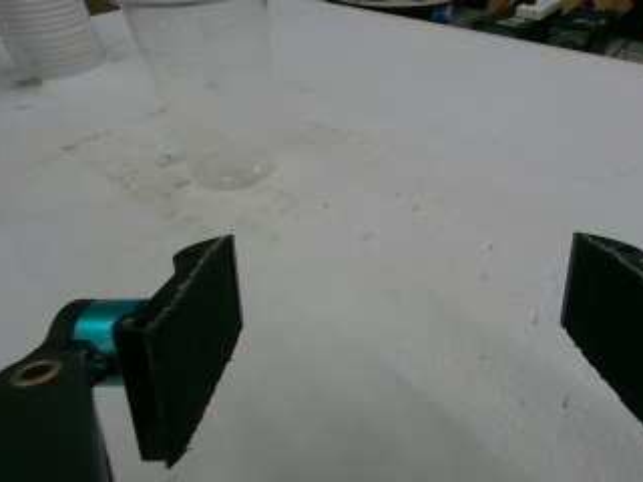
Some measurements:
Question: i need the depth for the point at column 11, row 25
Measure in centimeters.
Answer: The camera is 36.2 centimeters from the point at column 11, row 25.

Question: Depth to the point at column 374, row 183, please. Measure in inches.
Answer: 9.2 inches.

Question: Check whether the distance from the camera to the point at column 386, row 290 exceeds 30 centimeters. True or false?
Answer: False

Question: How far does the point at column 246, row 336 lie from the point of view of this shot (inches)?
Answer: Its depth is about 6.5 inches.

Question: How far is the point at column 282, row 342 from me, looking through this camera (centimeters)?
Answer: I'd estimate 16.1 centimeters.

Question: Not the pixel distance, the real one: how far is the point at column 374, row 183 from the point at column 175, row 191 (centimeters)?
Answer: My estimate is 10.7 centimeters.

